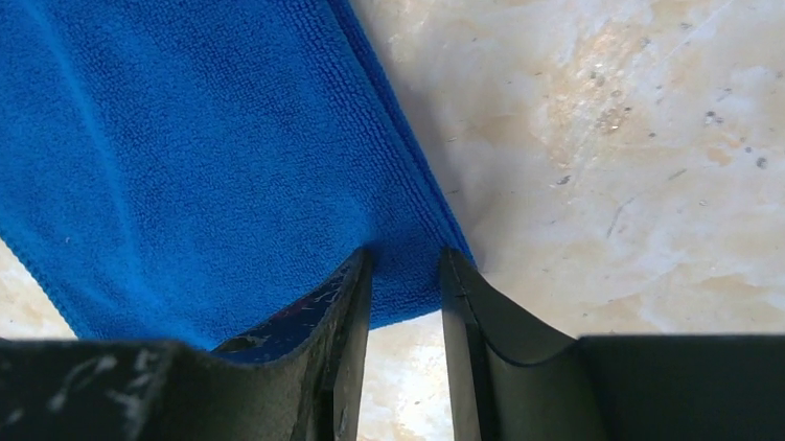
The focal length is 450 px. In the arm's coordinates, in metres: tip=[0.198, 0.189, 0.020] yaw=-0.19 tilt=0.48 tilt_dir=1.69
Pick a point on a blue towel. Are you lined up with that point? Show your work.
Blue towel: at (199, 159)
Where the gripper would land: (407, 255)
Gap right in the picture ≈ -0.069 m
Gap up in the picture ≈ 0.030 m
Picture right, in the arm's axes = (cos(yaw), sin(yaw)) = (cos(-0.19), sin(-0.19)) = (0.982, -0.189)
Picture up, in the arm's axes = (-sin(yaw), cos(yaw)) = (0.189, 0.982)
Move = gap right × picture right + gap up × picture up = -0.069 × (0.982, -0.189) + 0.030 × (0.189, 0.982) = (-0.062, 0.043) m
New position = tip + move = (0.198, 0.189) + (-0.062, 0.043) = (0.136, 0.232) m
Distance to move = √((-0.062)² + 0.043²) = 0.075 m
Lined up (within 0.02 m)? 0.075 ≥ 0.02, so no
